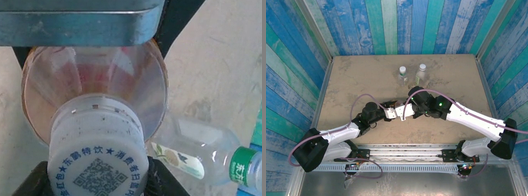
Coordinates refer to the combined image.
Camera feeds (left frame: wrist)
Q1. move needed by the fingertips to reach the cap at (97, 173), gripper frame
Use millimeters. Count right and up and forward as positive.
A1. (-1, 8, -7)

